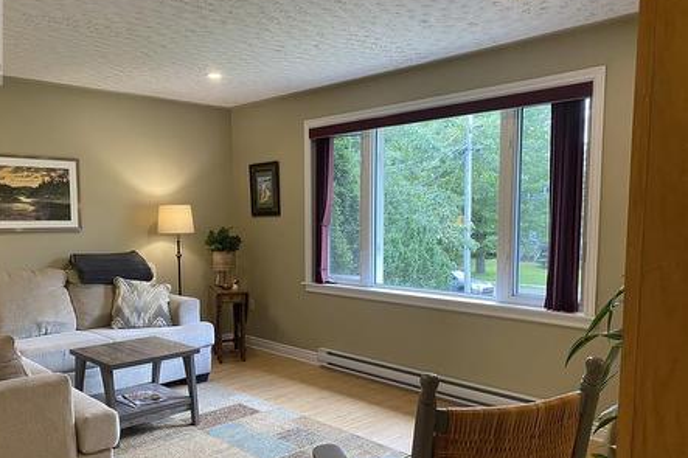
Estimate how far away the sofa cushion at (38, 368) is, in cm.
315.1
